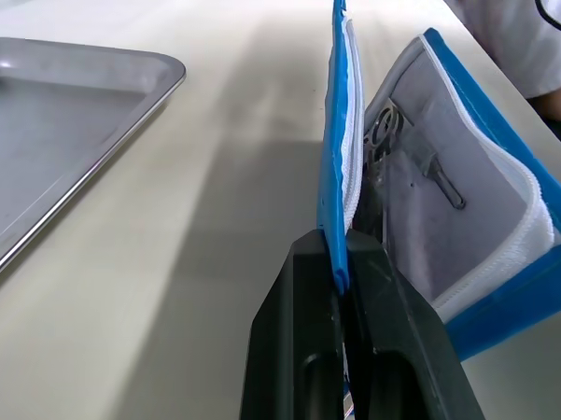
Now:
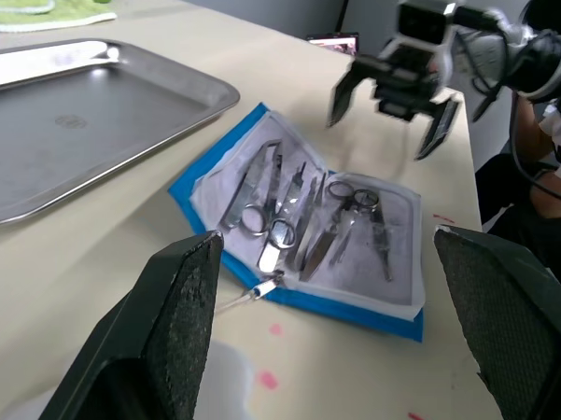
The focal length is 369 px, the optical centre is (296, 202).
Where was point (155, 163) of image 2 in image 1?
[93, 206]
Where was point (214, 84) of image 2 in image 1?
[144, 61]
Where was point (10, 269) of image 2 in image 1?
out of view
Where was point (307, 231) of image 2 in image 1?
hidden
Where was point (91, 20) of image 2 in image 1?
out of view
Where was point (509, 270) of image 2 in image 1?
on the gripper
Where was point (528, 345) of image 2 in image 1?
on the gripper
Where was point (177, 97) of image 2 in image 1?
[99, 93]
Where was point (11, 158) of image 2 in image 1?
out of view
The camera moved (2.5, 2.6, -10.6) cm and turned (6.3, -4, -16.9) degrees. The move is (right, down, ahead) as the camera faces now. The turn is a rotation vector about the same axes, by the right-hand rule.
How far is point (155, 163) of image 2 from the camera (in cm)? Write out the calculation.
Match in image 1: (93, 206)
Lens distortion: small
Corrected for the turn = (93, 206) rotated by (-6.3, 4, 16.9) degrees = (127, 192)
Shift in y = 192 - 163 = 29 px
Pixels from centre = 192 - 202 = -10 px
Depth = (focal length * move down - pixels from centre * move ahead) / shift = (369 * 2.6 - (-10) * (-10.6)) / 29 = (959.4 - 106) / 29 = 853.4 / 29 = 29.4 cm
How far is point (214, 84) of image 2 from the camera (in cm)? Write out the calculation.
Match in image 1: (144, 61)
Lens distortion: small
Corrected for the turn = (144, 61) rotated by (-6.3, 4, 16.9) degrees = (217, 76)
Shift in y = 76 - 84 = -8 px, too small to triangulate
Estimated depth ~ 42.0 cm
